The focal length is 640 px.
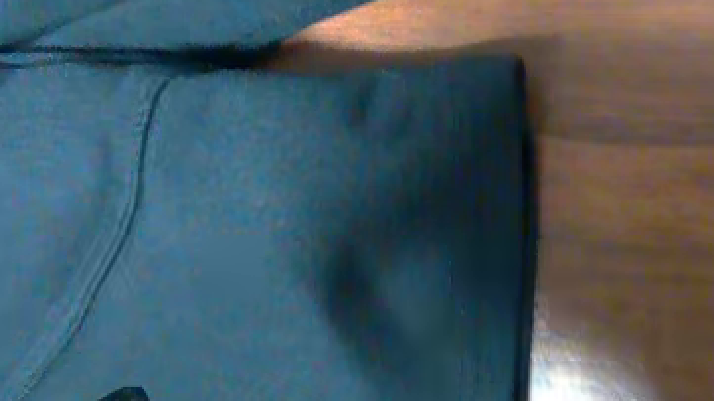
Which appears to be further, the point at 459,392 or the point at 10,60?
the point at 10,60

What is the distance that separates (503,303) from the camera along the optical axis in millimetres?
114

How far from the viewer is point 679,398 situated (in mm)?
99

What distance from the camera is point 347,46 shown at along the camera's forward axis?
5.07 inches

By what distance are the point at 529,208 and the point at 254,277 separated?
0.201ft

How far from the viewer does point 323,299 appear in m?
0.132

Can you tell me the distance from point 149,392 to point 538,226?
0.101 metres

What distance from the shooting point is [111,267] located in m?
0.161

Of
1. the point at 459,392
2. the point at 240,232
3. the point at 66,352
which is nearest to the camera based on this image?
the point at 459,392

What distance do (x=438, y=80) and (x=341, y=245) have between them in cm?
3.8

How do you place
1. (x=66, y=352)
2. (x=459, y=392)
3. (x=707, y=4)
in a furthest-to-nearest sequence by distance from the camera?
1. (x=66, y=352)
2. (x=459, y=392)
3. (x=707, y=4)

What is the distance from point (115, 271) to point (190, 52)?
5.5cm

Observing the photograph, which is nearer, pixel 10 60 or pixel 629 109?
pixel 629 109

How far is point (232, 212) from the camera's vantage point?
0.142m

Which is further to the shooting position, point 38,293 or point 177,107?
point 38,293

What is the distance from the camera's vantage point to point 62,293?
170mm

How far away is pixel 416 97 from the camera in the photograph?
0.400 ft

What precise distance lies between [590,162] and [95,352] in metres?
0.127

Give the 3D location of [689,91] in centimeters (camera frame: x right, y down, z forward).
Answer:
(5.4, -1.8, 9.8)

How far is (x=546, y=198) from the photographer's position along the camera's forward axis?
0.109 m

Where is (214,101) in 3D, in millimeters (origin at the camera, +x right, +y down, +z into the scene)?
(-30, -21, 144)

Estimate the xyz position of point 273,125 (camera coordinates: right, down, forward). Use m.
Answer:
(-0.016, -0.015, 0.136)

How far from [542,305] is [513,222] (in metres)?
0.016
